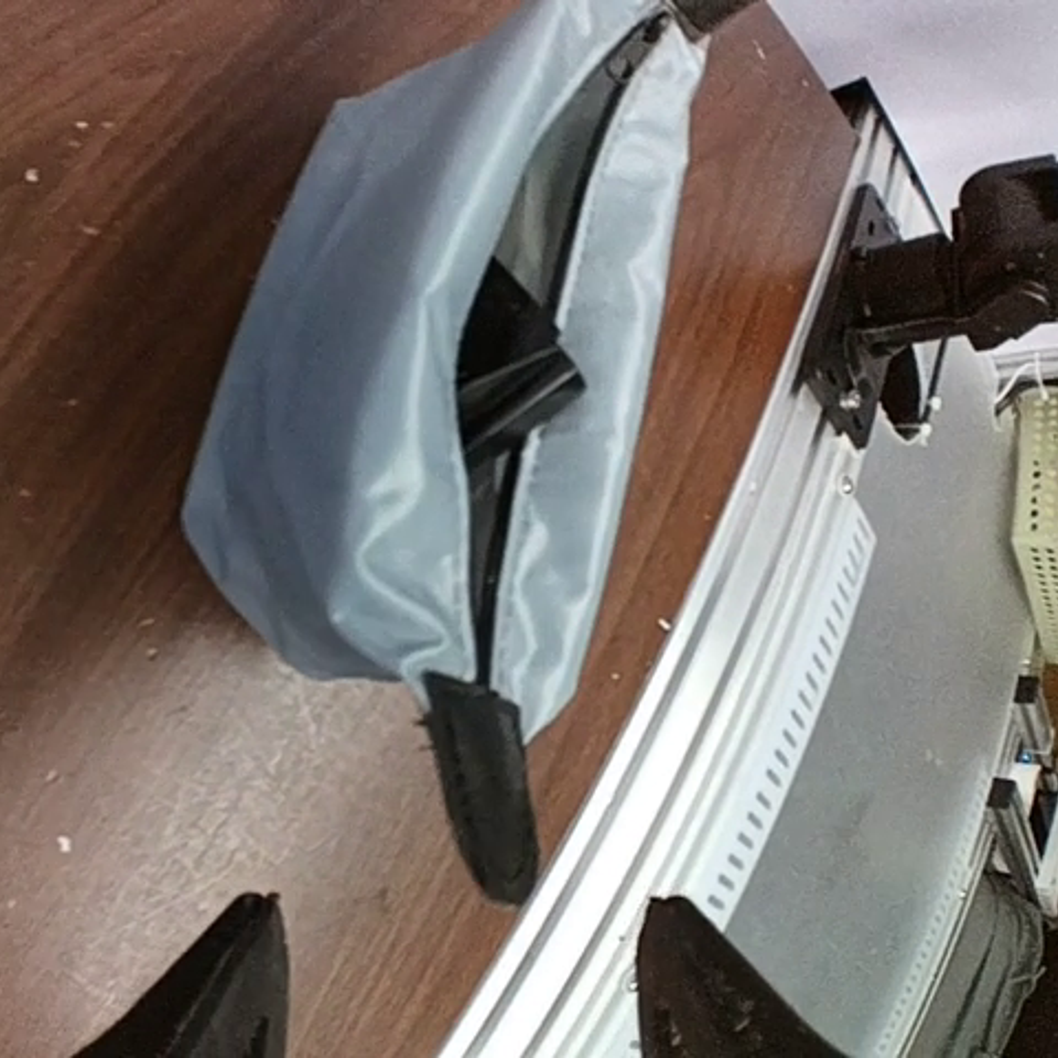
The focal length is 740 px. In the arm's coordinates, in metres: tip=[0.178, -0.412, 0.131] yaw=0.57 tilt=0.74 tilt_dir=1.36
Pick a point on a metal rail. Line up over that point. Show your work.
Metal rail: pixel (768, 664)
Going straight down, the gripper lands at: (230, 765)
Offset right in the picture ~ 0.250 m
Offset up in the picture ~ 0.017 m
Picture right, in the arm's axes = (cos(yaw), sin(yaw)) = (cos(0.57), sin(0.57)) = (0.842, 0.540)
Picture up, in the arm's axes = (-sin(yaw), cos(yaw)) = (-0.540, 0.842)
Move = offset right * picture right + offset up * picture up = 0.250 * (0.842, 0.540) + 0.017 * (-0.540, 0.842) = (0.201, 0.149) m
New position = tip + move = (0.178, -0.412) + (0.201, 0.149) = (0.379, -0.263) m
Length of the move = sqrt(0.201**2 + 0.149**2) = 0.250 m
Already lined up (within 0.02 m)? 0.250 >= 0.02, so no
